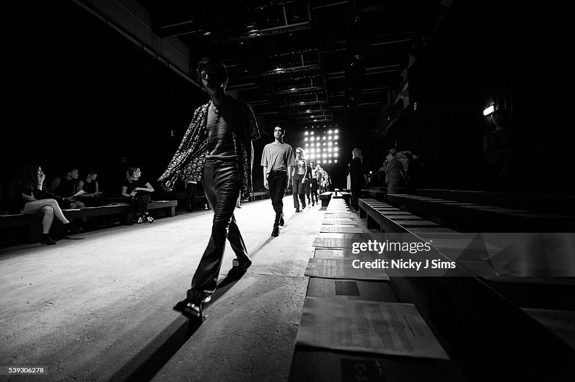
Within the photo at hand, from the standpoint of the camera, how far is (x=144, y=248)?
9.61 feet

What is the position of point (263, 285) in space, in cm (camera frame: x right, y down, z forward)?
(-19, 73, 177)

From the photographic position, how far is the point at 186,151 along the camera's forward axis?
1743 millimetres

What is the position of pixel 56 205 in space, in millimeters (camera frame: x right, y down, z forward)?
(-3425, 216, 3432)

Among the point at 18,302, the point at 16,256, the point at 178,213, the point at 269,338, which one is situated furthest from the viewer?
the point at 178,213

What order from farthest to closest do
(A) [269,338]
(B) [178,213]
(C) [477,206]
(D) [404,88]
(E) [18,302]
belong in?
(D) [404,88] → (B) [178,213] → (C) [477,206] → (E) [18,302] → (A) [269,338]

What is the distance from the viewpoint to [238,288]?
1.74m

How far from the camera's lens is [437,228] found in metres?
1.80

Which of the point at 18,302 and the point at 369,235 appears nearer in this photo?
the point at 18,302

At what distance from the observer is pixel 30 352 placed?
3.47 feet

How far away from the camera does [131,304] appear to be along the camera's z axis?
151 centimetres

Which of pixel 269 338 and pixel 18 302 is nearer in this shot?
pixel 269 338

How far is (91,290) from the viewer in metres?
1.72

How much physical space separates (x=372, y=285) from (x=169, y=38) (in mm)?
9844

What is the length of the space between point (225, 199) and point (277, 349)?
3.05ft

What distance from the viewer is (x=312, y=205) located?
30.1ft

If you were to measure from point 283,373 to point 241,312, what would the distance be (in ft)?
1.76

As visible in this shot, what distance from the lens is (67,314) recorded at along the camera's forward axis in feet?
4.54

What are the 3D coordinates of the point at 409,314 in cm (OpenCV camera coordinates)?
(60, 61, 115)

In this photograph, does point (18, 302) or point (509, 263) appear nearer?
point (509, 263)

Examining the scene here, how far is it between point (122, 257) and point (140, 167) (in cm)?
623

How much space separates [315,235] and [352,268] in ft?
5.69

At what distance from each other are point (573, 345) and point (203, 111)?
197 centimetres
